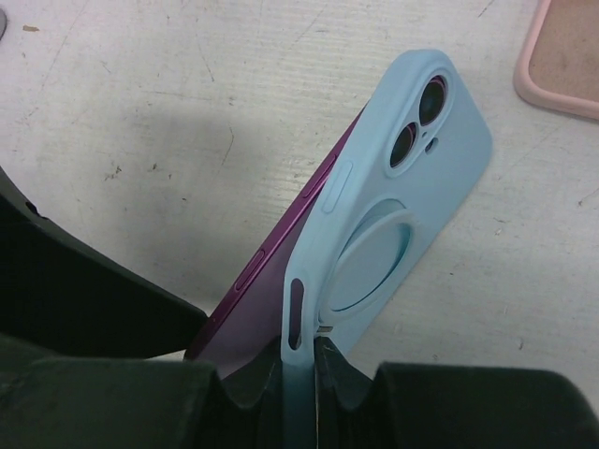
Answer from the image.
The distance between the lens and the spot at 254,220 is 18.2 cm.
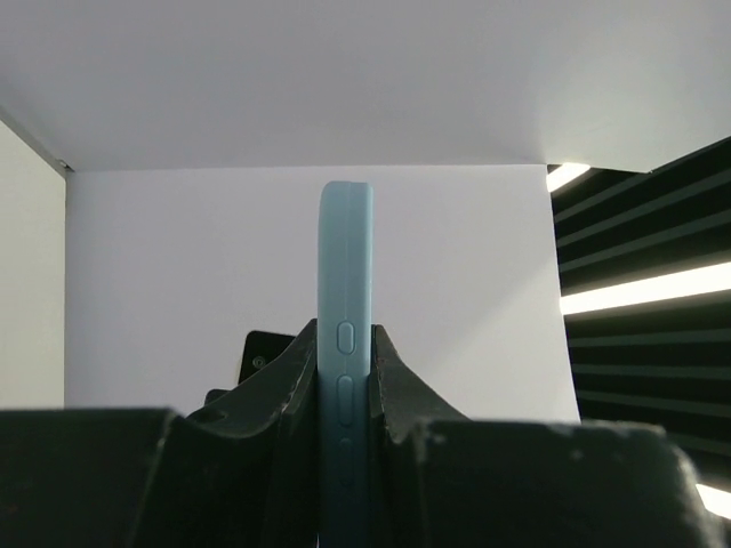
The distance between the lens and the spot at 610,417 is 250.1 cm.
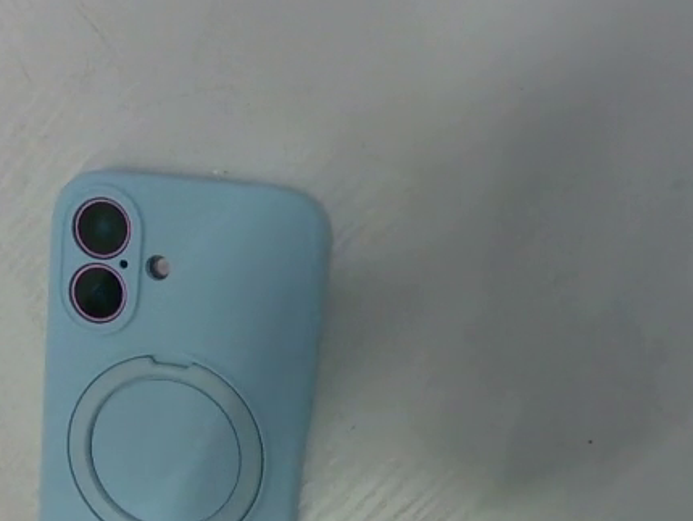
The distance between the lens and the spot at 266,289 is 15.5 cm.
